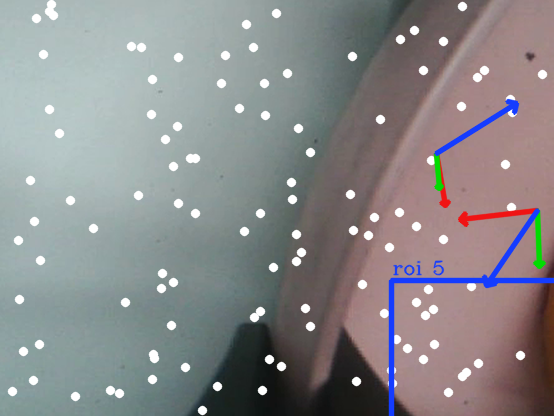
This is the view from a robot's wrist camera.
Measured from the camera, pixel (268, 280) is 24.0 centimeters away.
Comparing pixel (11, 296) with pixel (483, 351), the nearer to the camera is pixel (483, 351).
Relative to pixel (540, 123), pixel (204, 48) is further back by 7.3 centimeters.
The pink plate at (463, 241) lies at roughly 13.2 centimeters from the camera.
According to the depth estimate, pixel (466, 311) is 13.9 centimeters from the camera.
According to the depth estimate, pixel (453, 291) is 13.5 centimeters from the camera.
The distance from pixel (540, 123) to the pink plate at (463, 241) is 2.8 centimeters.
